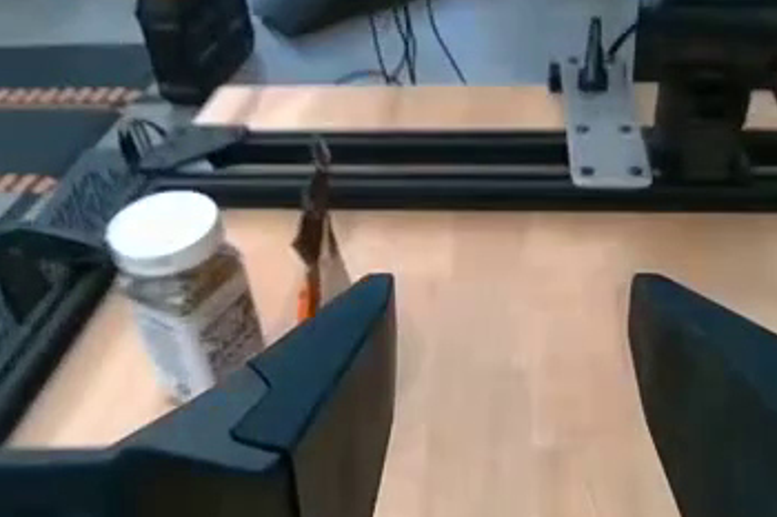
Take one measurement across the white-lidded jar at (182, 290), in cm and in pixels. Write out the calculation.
True span ≈ 5.0 cm
Edges: (133, 311), (242, 267)
Apparent span = sqrt((242 - 133)^2 + (311 - 267)^2) = 118 px
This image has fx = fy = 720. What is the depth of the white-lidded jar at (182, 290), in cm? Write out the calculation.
Distance = focal length * true span / apparent span = 720 * 5.0 / 118 = 30.5 cm
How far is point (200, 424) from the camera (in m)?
0.063
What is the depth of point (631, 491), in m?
0.304
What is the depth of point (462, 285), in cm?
41.5
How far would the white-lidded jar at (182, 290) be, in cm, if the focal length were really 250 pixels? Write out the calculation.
Distance = focal length * true span / apparent span = 250 * 5.0 / 118 = 10.6 cm
